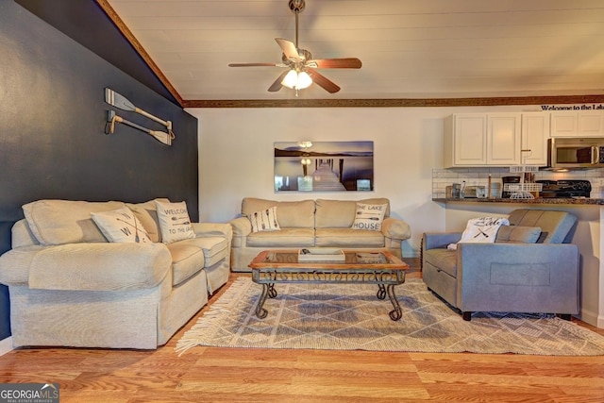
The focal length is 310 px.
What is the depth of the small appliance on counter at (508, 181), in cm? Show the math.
Edges: (508, 175), (508, 198)
Real size: about 32.6 cm
Apparent size = 198 - 175 = 23 px
Depth = focal length * real size / apparent size = 310 * 32.6 / 23 = 439.4 cm
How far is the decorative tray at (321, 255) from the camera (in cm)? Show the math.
Edges: (298, 254), (345, 254)
Real size: about 35.9 cm
Apparent size = 345 - 298 = 47 px
Depth = focal length * real size / apparent size = 310 * 35.9 / 47 = 236.8 cm
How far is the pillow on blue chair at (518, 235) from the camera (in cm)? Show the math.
Edges: (497, 233), (540, 235)
Real size: about 35.1 cm
Apparent size = sqrt((540 - 497)^2 + (235 - 233)^2) = 43 px
Depth = focal length * real size / apparent size = 310 * 35.1 / 43 = 253.0 cm
